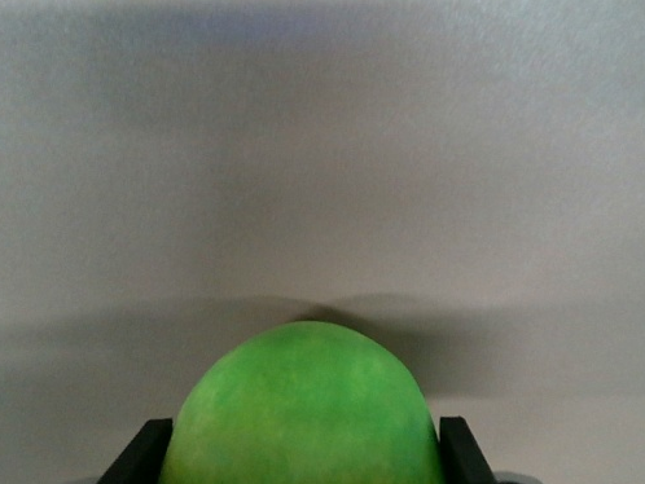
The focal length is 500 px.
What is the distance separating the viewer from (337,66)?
134mm

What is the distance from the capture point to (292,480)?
0.368 ft

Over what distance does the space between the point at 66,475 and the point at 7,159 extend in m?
0.135

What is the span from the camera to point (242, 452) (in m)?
0.116

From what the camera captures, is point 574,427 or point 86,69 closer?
point 86,69

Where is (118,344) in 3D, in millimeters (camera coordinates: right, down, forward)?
(-72, 36, 177)

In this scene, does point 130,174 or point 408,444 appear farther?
point 130,174

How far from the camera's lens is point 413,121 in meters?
0.138

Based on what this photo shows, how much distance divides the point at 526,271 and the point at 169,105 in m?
0.118

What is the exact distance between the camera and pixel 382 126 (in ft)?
0.458

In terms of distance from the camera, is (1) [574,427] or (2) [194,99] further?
(1) [574,427]

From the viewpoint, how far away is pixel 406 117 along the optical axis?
0.138 metres

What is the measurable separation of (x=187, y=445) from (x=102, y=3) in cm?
11.5

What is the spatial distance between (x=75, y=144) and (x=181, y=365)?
0.082 meters

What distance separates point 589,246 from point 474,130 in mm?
53

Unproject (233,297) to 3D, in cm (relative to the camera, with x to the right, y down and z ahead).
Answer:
(-2.9, 1.8, 16.6)

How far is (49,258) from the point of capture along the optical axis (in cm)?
16.5

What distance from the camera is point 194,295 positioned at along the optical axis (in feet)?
0.547

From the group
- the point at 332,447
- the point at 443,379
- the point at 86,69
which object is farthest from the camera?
the point at 443,379

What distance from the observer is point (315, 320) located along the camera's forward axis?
0.549 feet

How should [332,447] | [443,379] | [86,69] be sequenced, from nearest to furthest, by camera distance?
[332,447] < [86,69] < [443,379]

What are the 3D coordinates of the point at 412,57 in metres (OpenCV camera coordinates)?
(0.024, -0.049, 0.132)

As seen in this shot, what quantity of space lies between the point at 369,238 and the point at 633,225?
79mm
